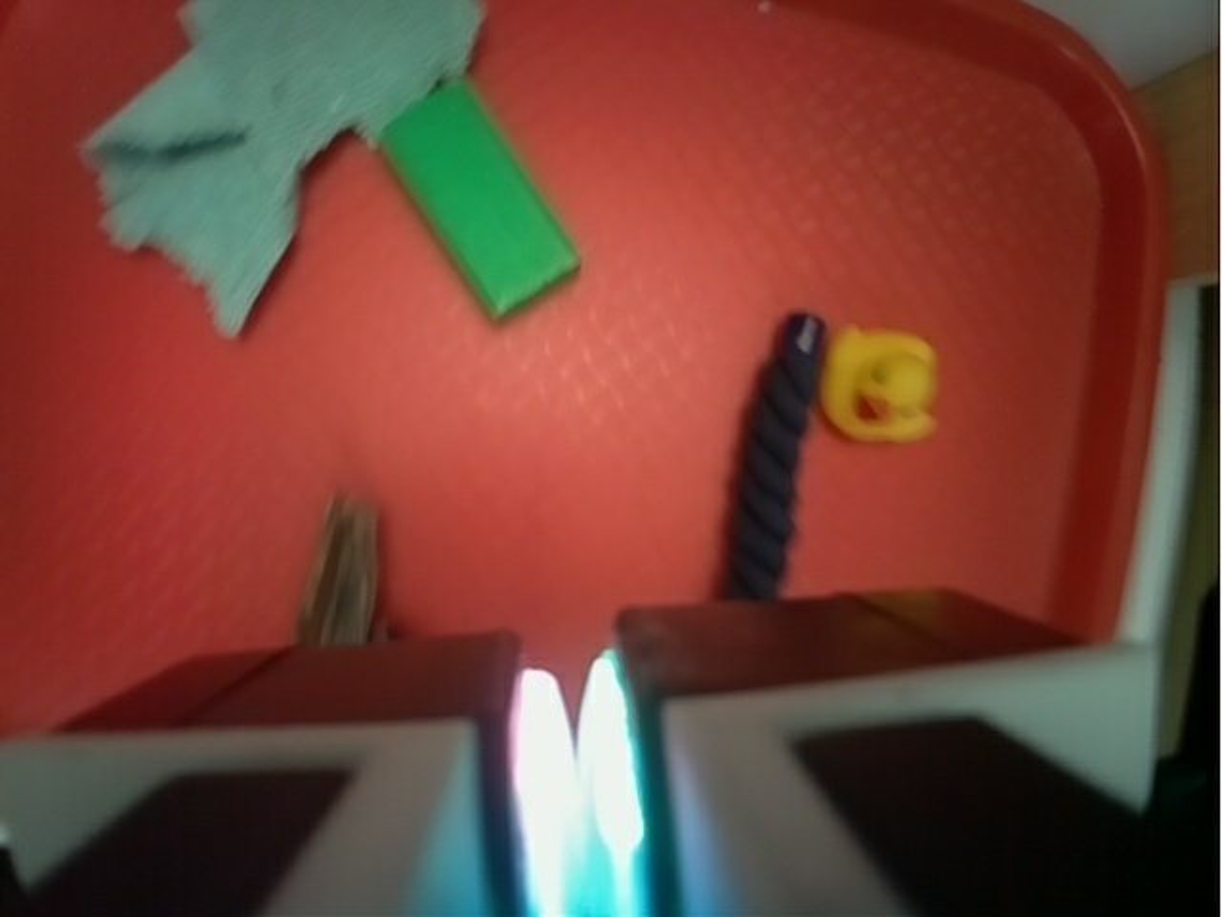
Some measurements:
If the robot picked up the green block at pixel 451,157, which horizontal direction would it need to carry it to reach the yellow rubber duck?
right
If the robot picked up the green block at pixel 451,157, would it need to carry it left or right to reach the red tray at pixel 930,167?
right
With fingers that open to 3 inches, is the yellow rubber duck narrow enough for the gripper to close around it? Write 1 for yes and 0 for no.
1
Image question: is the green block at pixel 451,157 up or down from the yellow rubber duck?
up
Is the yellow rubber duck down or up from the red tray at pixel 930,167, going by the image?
down
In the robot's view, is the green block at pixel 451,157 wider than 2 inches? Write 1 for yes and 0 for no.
0
